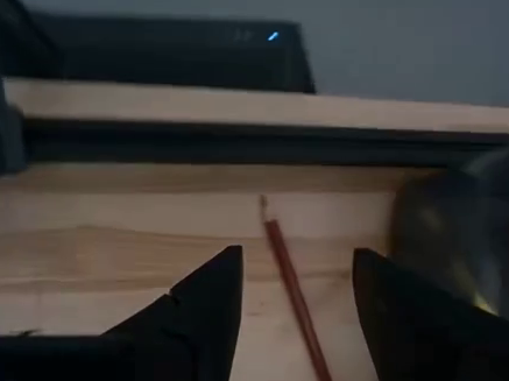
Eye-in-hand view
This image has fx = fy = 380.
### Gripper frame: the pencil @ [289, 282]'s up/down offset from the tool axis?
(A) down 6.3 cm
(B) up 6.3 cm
(A) down 6.3 cm

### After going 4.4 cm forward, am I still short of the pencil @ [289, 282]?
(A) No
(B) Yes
(B) Yes

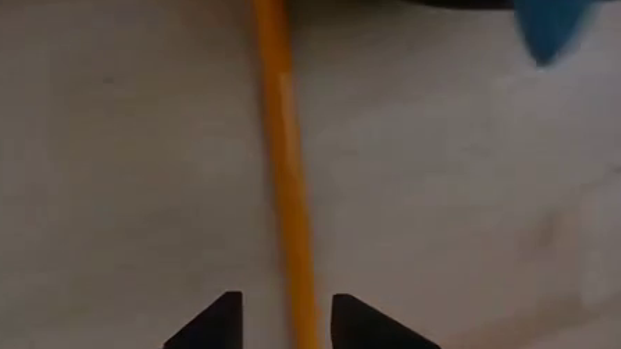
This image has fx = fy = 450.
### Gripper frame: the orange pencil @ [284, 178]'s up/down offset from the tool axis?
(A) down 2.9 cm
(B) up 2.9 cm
(B) up 2.9 cm

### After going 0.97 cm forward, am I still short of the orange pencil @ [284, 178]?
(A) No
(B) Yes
(B) Yes

